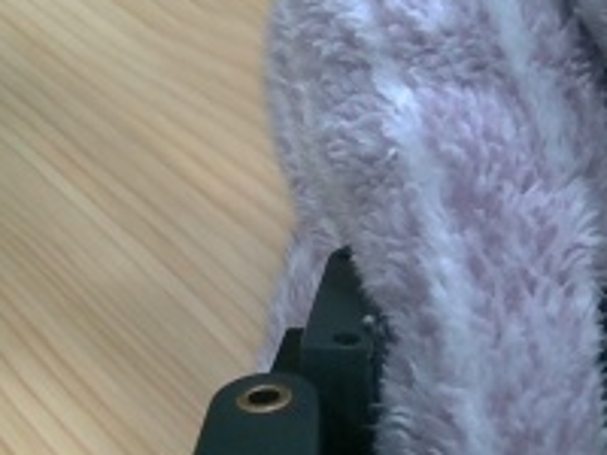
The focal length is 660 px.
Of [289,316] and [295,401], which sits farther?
[289,316]

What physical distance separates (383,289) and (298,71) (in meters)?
0.037

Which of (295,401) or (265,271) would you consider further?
(265,271)

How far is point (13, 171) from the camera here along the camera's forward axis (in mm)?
177

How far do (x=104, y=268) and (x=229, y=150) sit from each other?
0.046 meters

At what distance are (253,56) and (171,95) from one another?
0.095 feet

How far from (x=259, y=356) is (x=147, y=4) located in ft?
0.454

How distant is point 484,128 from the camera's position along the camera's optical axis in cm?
8.1

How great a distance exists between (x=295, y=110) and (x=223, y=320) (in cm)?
6.1

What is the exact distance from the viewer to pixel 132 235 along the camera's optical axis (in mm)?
162

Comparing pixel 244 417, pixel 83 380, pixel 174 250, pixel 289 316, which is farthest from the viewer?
pixel 174 250

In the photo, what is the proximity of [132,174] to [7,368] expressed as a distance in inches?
2.21

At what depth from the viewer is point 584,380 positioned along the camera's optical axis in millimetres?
70

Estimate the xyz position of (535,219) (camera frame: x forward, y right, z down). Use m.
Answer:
(0.077, 0.028, -0.001)

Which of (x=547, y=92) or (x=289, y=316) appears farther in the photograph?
(x=289, y=316)

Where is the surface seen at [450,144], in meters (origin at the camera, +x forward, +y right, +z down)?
(0.080, 0.018, -0.010)

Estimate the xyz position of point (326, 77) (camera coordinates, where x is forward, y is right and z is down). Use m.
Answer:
(0.093, 0.003, -0.021)

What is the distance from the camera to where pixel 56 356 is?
0.141m

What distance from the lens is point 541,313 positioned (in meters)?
0.072

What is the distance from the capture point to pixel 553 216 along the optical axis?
77 mm

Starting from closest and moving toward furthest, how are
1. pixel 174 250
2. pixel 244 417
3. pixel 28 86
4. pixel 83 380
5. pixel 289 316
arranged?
pixel 244 417, pixel 289 316, pixel 83 380, pixel 174 250, pixel 28 86

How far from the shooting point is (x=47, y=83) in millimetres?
199

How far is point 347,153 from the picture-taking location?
0.087m
